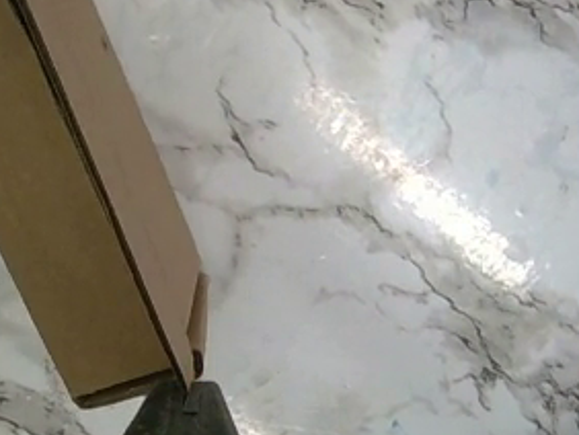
**Question:** Depth of the spot at pixel 508,204 from the viewer?
(A) 24.8 centimetres (B) 49.7 centimetres
**Answer:** A

**Question:** Is the spot at pixel 1,136 more in the foreground than the spot at pixel 358,132?
(A) No (B) Yes
**Answer:** B

**Question:** Give me the depth of the spot at pixel 150,271.
(A) 32.7 centimetres (B) 22.4 centimetres (C) 15.4 centimetres (D) 10.6 centimetres
**Answer:** C

**Question:** Is the spot at pixel 15,23 nearer than 10 centimetres to the camera or not?
(A) No (B) Yes
**Answer:** A

**Question:** how far the spot at pixel 150,271 from the spot at pixel 15,23
(A) 5.1 centimetres (B) 9.0 centimetres
**Answer:** A

**Question:** Give an estimate of the distance between the spot at pixel 358,132 and the spot at pixel 27,261.
(A) 6.9 centimetres (B) 12.0 centimetres
**Answer:** B

